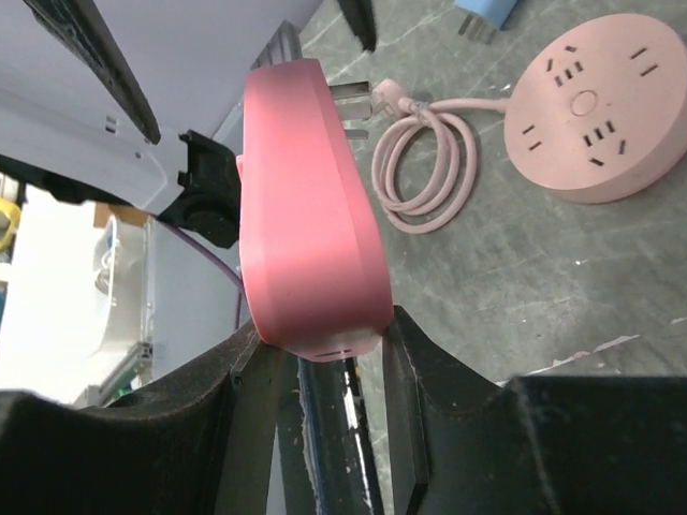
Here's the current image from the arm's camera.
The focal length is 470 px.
Of point (38, 102) and point (149, 355), which is a longer way from the camera?
point (149, 355)
Would point (384, 442) be more than 6.7 inches from the camera in this shot?
yes
Does point (123, 270) sit beyond the 20 inches mark from the camera?
yes
Now find how far point (213, 266) is from point (123, 270).
21.4 inches
Check whether the distance from the camera to point (549, 68) is below 5 inches.
no
Work out whether point (413, 83) or point (213, 266) is the more distant one.
point (213, 266)
